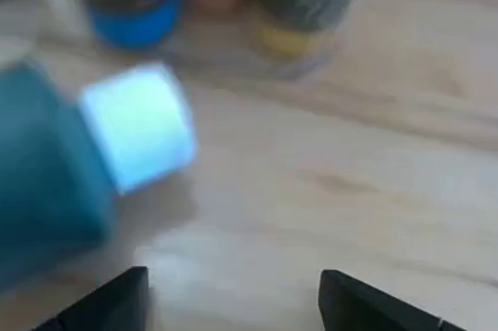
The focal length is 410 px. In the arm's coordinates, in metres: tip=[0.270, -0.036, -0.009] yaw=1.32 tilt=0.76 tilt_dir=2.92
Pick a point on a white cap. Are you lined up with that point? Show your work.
White cap: pixel (137, 124)
Going straight down, the gripper lands at: (234, 291)
Gap right in the image ≈ -0.023 m
Gap up in the image ≈ 0.030 m
Image right, in the arm's axes = (cos(yaw), sin(yaw)) = (cos(1.32), sin(1.32)) = (0.248, 0.969)
Image up, in the arm's axes = (-sin(yaw), cos(yaw)) = (-0.969, 0.248)
Move = gap right × image right + gap up × image up = -0.023 × (0.248, 0.969) + 0.030 × (-0.969, 0.248) = (-0.035, -0.015) m
New position = tip + move = (0.270, -0.036) + (-0.035, -0.015) = (0.235, -0.051) m
Length of the move = √((-0.035)² + (-0.015)²) = 0.038 m
Lined up (within 0.02 m)? 0.038 ≥ 0.02, so no
